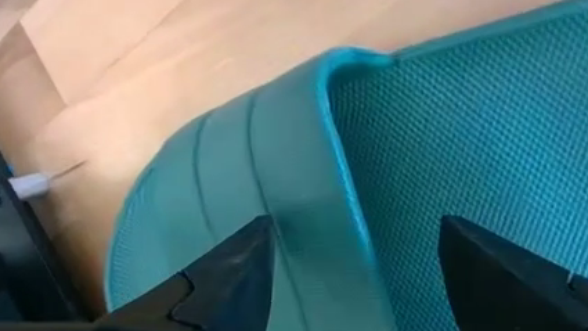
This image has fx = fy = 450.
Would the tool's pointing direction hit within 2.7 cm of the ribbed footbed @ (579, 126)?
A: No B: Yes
A
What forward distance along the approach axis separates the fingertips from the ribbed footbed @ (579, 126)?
1.6 cm.
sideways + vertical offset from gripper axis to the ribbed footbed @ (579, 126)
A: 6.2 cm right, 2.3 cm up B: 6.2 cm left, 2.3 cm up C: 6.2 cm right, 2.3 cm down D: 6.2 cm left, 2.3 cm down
A
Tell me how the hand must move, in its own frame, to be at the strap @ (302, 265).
1.1 cm left, 0.5 cm down, 0.6 cm back.
